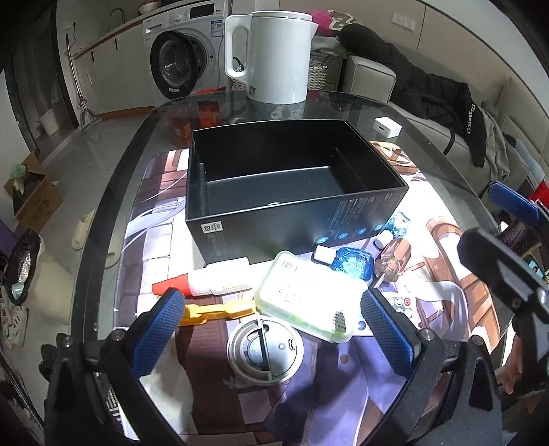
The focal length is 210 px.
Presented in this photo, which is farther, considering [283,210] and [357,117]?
[357,117]

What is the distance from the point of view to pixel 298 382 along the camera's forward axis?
0.413 feet

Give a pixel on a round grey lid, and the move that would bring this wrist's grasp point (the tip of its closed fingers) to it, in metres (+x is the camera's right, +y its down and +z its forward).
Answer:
(266, 348), offset (-0.004, 0.047, -0.004)

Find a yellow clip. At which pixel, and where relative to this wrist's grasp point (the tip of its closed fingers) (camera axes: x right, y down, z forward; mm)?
(220, 310), offset (-36, 22, 3)

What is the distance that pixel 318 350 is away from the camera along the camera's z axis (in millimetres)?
141

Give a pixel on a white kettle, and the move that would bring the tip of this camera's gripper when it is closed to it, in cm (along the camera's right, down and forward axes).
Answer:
(278, 55), offset (1.1, -38.3, 18.9)

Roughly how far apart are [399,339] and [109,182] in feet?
1.218

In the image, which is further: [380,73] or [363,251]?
[380,73]

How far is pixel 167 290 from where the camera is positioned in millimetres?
97

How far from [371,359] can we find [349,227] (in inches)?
4.54

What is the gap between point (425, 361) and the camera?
0.047 m

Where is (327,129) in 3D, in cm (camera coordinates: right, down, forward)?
(6.2, -11.2, 21.5)

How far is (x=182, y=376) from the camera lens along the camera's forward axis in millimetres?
121

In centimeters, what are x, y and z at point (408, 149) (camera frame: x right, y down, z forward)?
(27.1, -15.7, 33.7)

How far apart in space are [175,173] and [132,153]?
145mm

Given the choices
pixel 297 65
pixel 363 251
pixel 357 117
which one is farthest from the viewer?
pixel 357 117

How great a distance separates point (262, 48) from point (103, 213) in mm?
412

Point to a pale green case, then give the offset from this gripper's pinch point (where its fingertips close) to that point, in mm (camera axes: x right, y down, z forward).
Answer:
(305, 295), offset (24, 15, 18)

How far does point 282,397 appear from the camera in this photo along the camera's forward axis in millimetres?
118

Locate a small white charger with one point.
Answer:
[388, 127]

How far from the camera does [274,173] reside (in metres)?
0.248

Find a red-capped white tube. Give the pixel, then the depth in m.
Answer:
[206,280], 0.151 m

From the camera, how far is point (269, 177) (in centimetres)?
24.4
